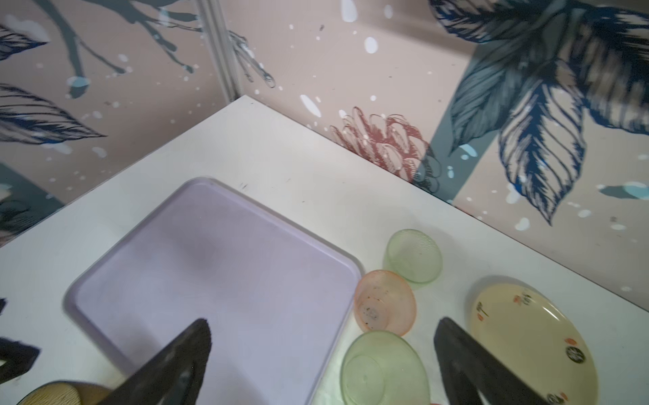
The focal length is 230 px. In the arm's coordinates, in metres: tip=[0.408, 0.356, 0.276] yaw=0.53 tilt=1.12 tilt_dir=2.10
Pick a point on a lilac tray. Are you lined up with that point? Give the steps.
Lilac tray: at (213, 259)
Spot straight below the gripper: (320, 367)
Gap right in the picture ≈ -0.176 m
Gap up in the picture ≈ 0.139 m
Picture right, in the arm's axes = (cos(yaw), sin(yaw)) = (cos(0.53), sin(0.53)) = (0.863, 0.506)
Picture up, in the arm's axes = (-sin(yaw), cos(yaw)) = (-0.506, 0.863)
Move = gap right * picture right + gap up * picture up = -0.176 * (0.863, 0.506) + 0.139 * (-0.506, 0.863) = (-0.222, 0.031) m
Goal = tip + move = (0.408, 0.356) + (-0.222, 0.031) = (0.186, 0.387) m
Distance to move = sqrt((-0.222)^2 + 0.031^2) = 0.224 m
Lined up (within 0.02 m)? 0.224 >= 0.02, so no
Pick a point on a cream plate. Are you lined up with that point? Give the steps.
Cream plate: at (521, 328)
Spot straight below the gripper: (320, 367)
Gap right in the picture ≈ 0.291 m
Gap up in the picture ≈ 0.040 m
Picture right, in the arm's axes = (cos(yaw), sin(yaw)) = (cos(0.53), sin(0.53)) = (0.863, 0.506)
Picture up, in the arm's axes = (-sin(yaw), cos(yaw)) = (-0.506, 0.863)
Move = gap right * picture right + gap up * picture up = 0.291 * (0.863, 0.506) + 0.040 * (-0.506, 0.863) = (0.231, 0.182) m
Goal = tip + move = (0.408, 0.356) + (0.231, 0.182) = (0.639, 0.538) m
Distance to move = sqrt(0.231^2 + 0.182^2) = 0.294 m
Lined up (within 0.02 m)? 0.294 >= 0.02, so no
